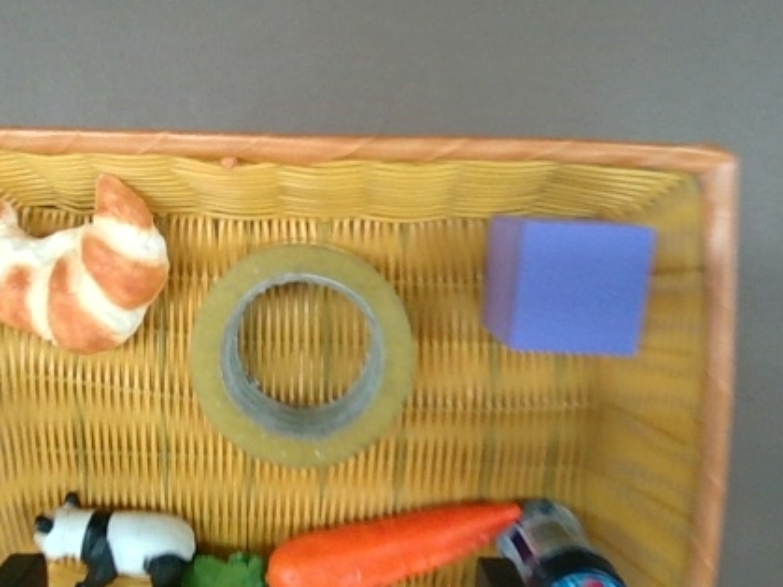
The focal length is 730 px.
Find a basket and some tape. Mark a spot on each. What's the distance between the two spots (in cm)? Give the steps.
Basket: at (15, 421), depth ≈ 40.7 cm
Tape: at (273, 430), depth ≈ 36.3 cm
Offset in the image plane ≈ 14.8 cm
Depth offset = 40.7 - 36.3 = 4.4 cm
Total distance = √(offset in the image plane² + depth offset²) = √(14.8² + 4.4²) = 15.4 cm
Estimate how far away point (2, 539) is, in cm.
40.4
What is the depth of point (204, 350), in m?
0.355
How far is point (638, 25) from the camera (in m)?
0.378
